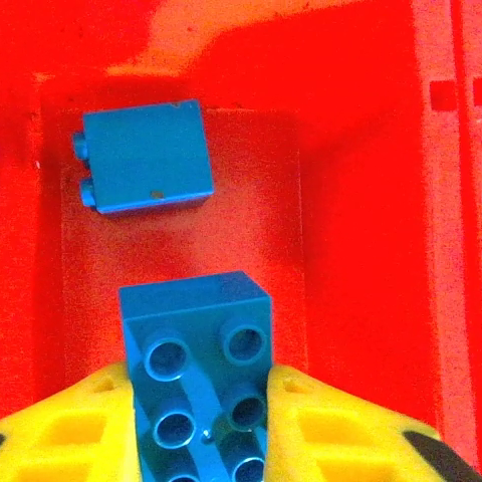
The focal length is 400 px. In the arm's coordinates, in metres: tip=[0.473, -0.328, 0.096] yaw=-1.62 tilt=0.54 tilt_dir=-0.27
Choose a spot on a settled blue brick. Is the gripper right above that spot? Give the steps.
Settled blue brick: pixel (146, 159)
Going straight down, the gripper lands at: (201, 391)
Offset right in the picture ~ -0.013 m
Offset up in the picture ~ 0.064 m
Picture right, in the arm's axes = (cos(yaw), sin(yaw)) = (cos(-1.62), sin(-1.62)) = (-0.049, -0.999)
Picture up, in the arm's axes = (-sin(yaw), cos(yaw)) = (0.999, -0.049)
Move = offset right * picture right + offset up * picture up = -0.013 * (-0.049, -0.999) + 0.064 * (0.999, -0.049) = (0.065, 0.010) m
Target = tip + move = (0.473, -0.328) + (0.065, 0.010) = (0.538, -0.318) m
Distance to move = sqrt(0.065**2 + 0.010**2) = 0.066 m
Lined up (within 0.02 m)? 0.066 >= 0.02, so no
